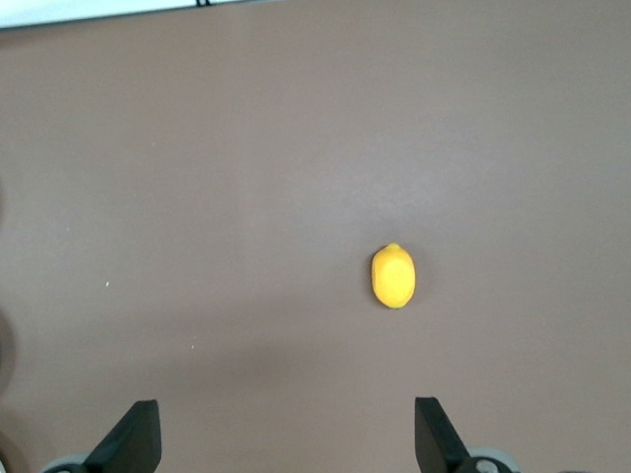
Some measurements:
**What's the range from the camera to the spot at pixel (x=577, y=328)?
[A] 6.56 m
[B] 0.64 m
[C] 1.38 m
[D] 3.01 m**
B

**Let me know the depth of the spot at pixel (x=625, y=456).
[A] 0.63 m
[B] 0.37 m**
A

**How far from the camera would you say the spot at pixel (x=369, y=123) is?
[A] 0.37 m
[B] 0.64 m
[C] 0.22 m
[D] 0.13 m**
B

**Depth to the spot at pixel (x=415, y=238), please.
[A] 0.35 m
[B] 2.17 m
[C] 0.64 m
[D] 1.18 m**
C

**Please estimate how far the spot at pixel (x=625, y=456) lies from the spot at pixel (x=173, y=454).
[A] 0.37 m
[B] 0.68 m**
B

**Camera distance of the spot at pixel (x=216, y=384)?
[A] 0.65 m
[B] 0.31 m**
A

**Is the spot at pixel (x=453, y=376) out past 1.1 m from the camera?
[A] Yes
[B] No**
B

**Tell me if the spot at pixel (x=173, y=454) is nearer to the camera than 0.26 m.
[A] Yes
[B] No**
B

